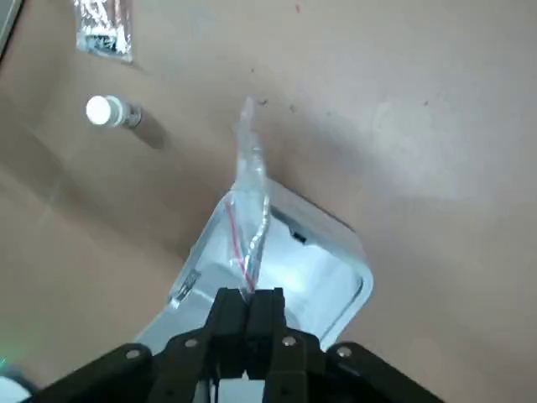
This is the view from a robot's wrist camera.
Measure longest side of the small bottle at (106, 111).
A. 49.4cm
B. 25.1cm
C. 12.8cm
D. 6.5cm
D
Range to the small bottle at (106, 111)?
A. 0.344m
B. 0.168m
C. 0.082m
A
